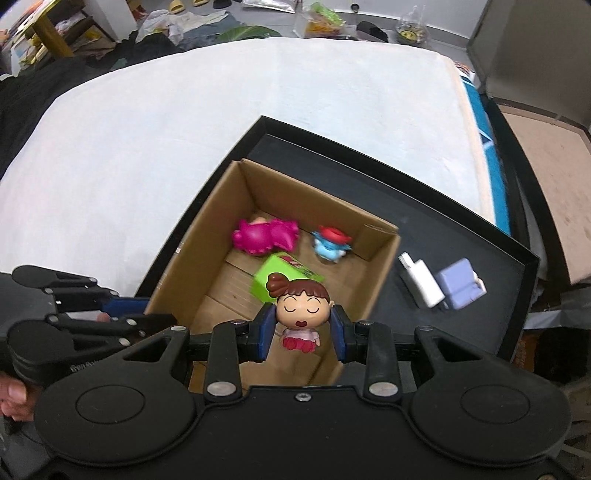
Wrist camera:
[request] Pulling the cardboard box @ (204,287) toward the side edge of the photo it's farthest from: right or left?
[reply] right
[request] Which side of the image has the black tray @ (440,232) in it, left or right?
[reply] right
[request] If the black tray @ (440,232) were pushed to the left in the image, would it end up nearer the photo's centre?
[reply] yes
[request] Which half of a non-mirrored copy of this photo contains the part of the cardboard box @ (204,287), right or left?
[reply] left
